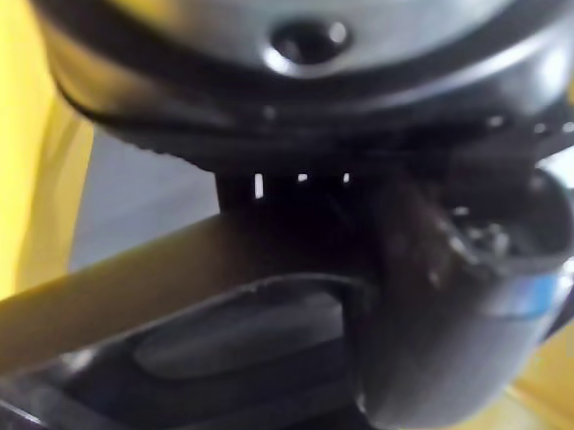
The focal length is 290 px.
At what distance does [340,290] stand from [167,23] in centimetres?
6.4

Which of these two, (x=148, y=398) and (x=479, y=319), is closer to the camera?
(x=479, y=319)

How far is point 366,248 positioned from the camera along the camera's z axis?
0.210 ft

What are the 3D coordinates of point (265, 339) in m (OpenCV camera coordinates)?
(-0.008, 0.049, 0.112)

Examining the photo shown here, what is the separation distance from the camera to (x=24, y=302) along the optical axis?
0.070 meters

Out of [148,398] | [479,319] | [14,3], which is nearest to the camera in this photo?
[479,319]

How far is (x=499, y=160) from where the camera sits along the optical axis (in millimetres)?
49

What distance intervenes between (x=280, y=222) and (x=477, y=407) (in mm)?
57

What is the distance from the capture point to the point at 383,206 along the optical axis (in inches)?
2.27

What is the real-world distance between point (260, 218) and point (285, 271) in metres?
0.016

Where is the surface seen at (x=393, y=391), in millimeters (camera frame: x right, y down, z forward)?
(24, 40, 63)

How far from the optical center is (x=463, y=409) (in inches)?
2.23

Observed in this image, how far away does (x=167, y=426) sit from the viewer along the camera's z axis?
0.385 ft

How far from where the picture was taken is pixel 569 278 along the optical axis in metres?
0.041

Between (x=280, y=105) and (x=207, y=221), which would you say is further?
(x=207, y=221)

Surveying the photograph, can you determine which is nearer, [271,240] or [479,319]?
[479,319]

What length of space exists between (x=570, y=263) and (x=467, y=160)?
0.021 metres

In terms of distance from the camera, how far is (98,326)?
0.065 m

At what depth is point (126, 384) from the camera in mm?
108

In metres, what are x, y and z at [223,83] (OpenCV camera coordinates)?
(-0.010, -0.021, 0.049)

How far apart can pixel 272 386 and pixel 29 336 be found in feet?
0.291

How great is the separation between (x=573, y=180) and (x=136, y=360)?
6.03 inches

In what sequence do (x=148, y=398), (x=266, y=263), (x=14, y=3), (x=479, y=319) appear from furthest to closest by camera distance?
(x=14, y=3) → (x=148, y=398) → (x=266, y=263) → (x=479, y=319)
